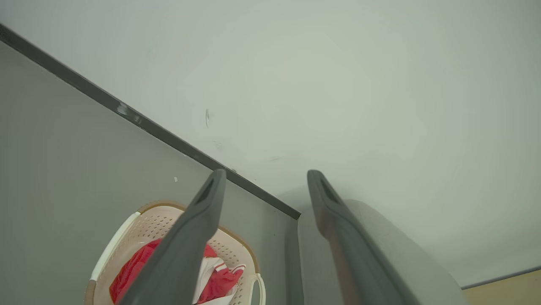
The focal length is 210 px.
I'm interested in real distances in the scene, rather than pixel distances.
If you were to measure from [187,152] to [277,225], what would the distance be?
1.396ft

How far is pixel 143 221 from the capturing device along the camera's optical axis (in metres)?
0.388

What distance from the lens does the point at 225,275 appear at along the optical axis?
0.404 m

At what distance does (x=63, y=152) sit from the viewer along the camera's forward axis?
441 millimetres

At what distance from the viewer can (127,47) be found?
0.486 m

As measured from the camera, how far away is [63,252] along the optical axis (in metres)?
0.351

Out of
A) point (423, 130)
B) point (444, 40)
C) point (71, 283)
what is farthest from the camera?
point (423, 130)

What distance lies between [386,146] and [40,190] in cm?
84.8

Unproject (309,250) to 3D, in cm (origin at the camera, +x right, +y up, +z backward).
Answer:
(11.4, -30.4, -60.9)

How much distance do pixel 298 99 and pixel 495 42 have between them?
458mm

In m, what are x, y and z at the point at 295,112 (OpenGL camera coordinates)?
(0.069, 0.096, -0.581)

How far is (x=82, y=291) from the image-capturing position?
0.338 m

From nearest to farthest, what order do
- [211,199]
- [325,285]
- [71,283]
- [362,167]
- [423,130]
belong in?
[211,199] < [71,283] < [325,285] < [423,130] < [362,167]

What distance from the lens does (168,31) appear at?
0.463 meters

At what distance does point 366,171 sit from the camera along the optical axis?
2.323 feet

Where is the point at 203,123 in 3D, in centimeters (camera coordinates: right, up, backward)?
(-19.9, 6.9, -61.6)

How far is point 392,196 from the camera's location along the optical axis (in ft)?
2.569

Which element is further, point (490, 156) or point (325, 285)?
point (490, 156)

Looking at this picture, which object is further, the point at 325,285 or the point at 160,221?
the point at 325,285

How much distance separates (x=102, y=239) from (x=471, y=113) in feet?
3.098

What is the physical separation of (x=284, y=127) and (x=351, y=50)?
10.35 inches

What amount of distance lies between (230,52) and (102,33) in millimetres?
305

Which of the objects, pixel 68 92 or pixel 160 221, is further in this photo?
pixel 68 92
